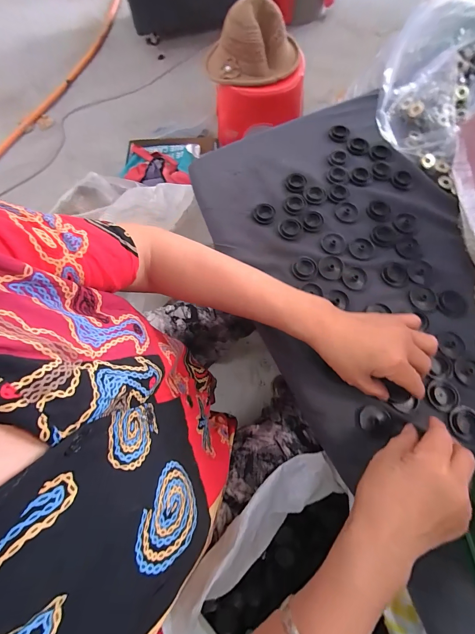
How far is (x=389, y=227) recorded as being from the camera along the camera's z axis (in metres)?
0.442

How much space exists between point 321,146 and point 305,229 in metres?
0.164

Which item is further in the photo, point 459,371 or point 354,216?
point 354,216

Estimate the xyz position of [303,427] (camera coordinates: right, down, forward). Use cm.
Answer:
(9.0, 15.1, 44.9)

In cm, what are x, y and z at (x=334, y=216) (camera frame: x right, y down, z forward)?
(14.2, -15.2, 44.4)

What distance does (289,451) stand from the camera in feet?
1.376

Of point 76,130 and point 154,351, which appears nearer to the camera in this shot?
point 154,351

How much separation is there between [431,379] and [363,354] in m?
0.124

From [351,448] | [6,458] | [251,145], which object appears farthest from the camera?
[251,145]

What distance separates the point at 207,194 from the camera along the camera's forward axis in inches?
17.92

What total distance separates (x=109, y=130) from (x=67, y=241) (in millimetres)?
1214

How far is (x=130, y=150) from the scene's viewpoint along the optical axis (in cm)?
94.2

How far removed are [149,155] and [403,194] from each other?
0.789 meters

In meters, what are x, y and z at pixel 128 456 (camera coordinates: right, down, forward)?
(-0.085, 0.104, 0.236)

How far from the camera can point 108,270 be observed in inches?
11.18

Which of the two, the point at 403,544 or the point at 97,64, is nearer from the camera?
the point at 403,544

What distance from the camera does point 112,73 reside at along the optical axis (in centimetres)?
124.2

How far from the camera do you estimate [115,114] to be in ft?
3.820

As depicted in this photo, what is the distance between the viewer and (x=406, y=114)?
0.494m

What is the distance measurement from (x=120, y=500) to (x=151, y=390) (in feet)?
0.309

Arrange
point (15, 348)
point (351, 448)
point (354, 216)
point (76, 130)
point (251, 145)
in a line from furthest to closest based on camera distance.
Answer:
point (76, 130)
point (251, 145)
point (354, 216)
point (351, 448)
point (15, 348)

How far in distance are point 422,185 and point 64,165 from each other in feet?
3.910

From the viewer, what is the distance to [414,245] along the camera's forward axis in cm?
43.2
